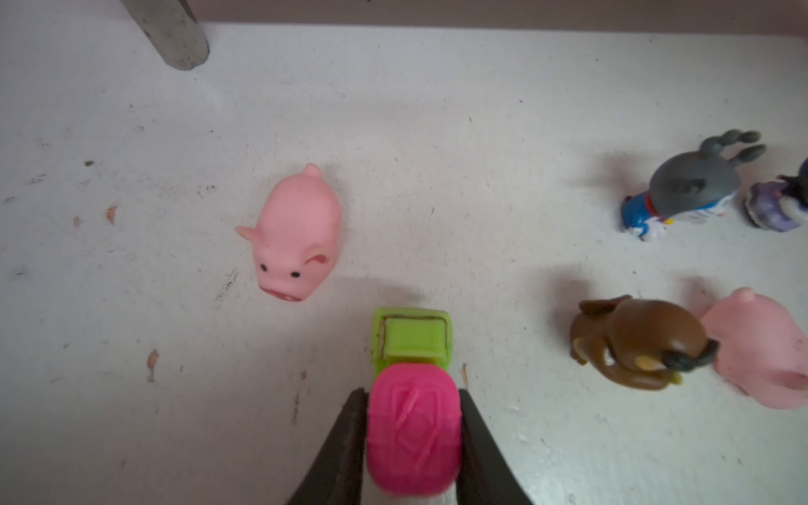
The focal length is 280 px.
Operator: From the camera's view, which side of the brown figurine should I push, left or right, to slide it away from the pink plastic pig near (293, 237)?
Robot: left
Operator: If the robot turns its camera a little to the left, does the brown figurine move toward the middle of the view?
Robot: no
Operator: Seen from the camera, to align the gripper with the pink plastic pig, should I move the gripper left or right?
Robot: left
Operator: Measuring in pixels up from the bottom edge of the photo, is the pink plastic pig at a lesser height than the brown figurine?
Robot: no
